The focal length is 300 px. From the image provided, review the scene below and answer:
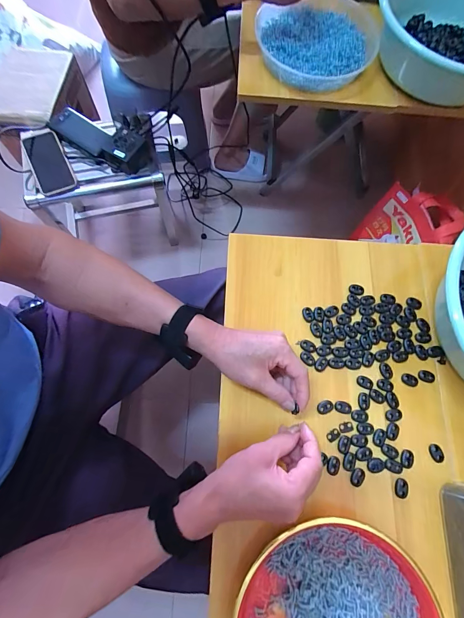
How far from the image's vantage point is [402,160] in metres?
0.89

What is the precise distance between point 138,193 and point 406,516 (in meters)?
0.92

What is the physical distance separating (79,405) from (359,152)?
40.18 inches

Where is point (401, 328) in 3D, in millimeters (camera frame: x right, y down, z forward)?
(237, 27, 427)

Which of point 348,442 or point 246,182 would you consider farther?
point 246,182

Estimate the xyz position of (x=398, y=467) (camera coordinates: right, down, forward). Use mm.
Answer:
(207, 197, 378)

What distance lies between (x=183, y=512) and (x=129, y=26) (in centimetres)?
72.9

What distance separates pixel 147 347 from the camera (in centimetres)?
48.9

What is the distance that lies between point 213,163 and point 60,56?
443mm

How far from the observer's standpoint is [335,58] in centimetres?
51.4

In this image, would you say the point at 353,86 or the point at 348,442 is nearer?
the point at 348,442

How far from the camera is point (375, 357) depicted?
1.366 feet

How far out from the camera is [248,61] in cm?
54.9

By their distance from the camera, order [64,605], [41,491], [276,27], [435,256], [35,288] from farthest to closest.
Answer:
[276,27]
[435,256]
[41,491]
[35,288]
[64,605]

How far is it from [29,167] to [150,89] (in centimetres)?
32.3

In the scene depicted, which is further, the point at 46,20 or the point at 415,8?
the point at 46,20

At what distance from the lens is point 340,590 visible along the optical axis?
1.080 feet

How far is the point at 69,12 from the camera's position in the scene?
1.23 m

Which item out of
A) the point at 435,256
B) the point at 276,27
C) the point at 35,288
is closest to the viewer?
the point at 35,288

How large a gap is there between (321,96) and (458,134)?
449 millimetres

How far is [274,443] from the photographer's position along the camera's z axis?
0.33 m

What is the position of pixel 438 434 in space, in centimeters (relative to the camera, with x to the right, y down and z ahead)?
(26.6, 16.1, 39.2)

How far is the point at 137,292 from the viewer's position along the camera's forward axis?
0.35m
